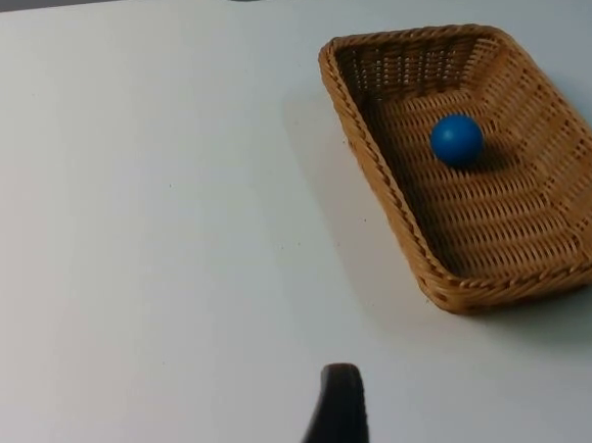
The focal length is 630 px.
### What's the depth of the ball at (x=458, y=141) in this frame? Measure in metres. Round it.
Approx. 0.53 metres

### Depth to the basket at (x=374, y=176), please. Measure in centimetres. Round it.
Approx. 48 centimetres

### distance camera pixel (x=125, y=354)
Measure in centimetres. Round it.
Approx. 43 centimetres

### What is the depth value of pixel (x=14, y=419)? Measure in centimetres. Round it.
Approx. 39 centimetres

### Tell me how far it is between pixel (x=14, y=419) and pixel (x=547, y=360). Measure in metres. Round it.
Approx. 0.36 metres

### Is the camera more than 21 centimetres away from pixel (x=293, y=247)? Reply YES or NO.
YES

